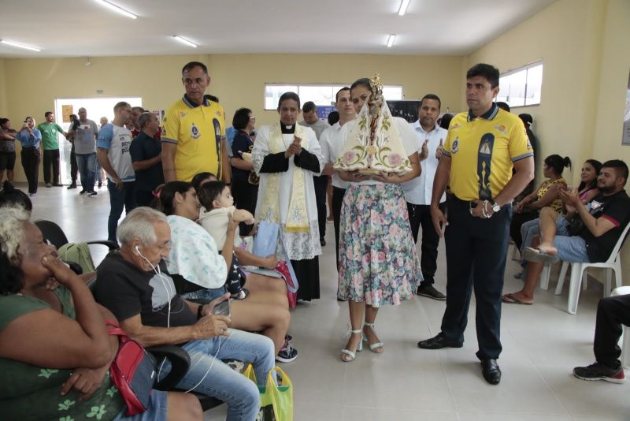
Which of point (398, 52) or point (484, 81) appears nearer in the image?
point (484, 81)

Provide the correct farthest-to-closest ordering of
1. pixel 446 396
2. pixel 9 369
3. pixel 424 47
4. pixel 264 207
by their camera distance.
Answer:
pixel 424 47 → pixel 264 207 → pixel 446 396 → pixel 9 369

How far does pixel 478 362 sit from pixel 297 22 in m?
6.32

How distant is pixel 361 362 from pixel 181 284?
3.98ft

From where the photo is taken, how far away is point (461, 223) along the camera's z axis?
2.65 m

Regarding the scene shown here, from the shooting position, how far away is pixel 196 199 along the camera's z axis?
7.61 feet

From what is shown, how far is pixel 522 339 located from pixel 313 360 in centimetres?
139

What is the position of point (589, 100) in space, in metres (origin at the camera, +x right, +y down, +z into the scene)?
(2.77, -1.11, 4.86)

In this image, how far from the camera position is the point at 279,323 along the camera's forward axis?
2.29 m

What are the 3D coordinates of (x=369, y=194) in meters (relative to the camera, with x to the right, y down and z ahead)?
(0.31, -0.09, 2.70)

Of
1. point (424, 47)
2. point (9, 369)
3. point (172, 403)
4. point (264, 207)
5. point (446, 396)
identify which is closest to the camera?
point (9, 369)

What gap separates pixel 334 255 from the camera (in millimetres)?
5227

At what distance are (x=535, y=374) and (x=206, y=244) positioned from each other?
75.8 inches

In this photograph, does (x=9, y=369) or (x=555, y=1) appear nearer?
(x=9, y=369)

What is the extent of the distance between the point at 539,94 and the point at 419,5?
2009mm

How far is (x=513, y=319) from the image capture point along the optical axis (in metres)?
3.46

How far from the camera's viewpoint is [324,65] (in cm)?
1102

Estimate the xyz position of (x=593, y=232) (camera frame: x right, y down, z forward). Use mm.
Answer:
(2038, 159, 3521)

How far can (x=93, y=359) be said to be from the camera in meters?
1.27

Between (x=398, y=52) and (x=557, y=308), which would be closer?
(x=557, y=308)

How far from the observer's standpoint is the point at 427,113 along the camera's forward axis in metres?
3.68

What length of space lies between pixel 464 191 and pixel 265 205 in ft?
4.38

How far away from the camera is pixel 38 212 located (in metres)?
7.69
